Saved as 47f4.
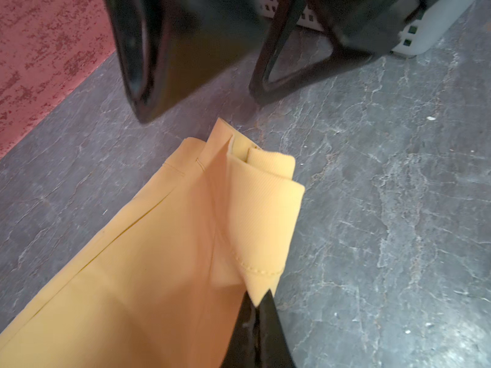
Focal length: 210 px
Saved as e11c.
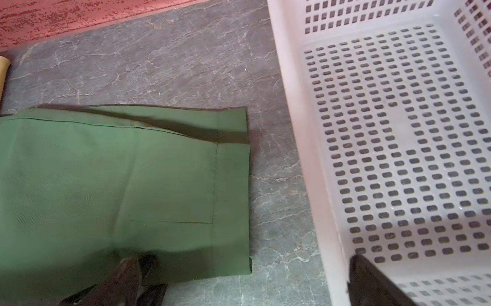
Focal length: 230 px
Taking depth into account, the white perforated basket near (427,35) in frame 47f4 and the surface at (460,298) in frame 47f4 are 20.3 centimetres apart.
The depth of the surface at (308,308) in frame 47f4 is 15.0 centimetres.
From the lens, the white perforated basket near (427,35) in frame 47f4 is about 17.6 centimetres away.
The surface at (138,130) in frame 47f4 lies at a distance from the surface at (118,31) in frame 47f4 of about 21.6 centimetres.
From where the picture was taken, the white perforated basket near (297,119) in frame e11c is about 18.2 centimetres away.
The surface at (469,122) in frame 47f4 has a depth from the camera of 16.9 centimetres.
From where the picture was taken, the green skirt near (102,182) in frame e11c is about 29.1 centimetres away.
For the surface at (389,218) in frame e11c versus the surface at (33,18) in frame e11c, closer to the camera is the surface at (389,218) in frame e11c.
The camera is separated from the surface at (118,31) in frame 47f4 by 7.0 centimetres.
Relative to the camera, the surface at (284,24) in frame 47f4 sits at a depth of 12.3 centimetres.
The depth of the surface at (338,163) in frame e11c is 26.7 centimetres.
